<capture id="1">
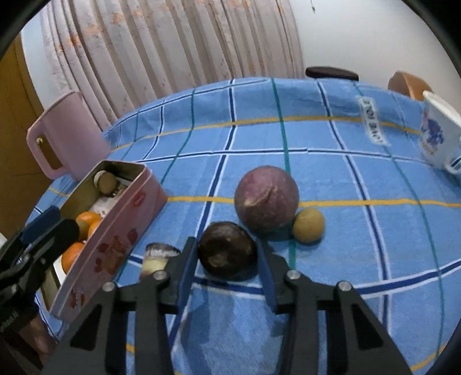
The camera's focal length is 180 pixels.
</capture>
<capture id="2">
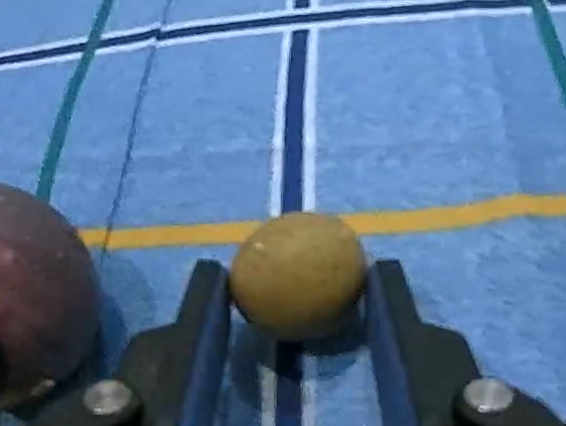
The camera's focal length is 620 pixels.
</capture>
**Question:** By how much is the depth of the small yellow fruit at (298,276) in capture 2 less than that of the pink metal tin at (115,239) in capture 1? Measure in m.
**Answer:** 0.031 meters

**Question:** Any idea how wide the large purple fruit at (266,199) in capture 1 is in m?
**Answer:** roughly 0.047 meters

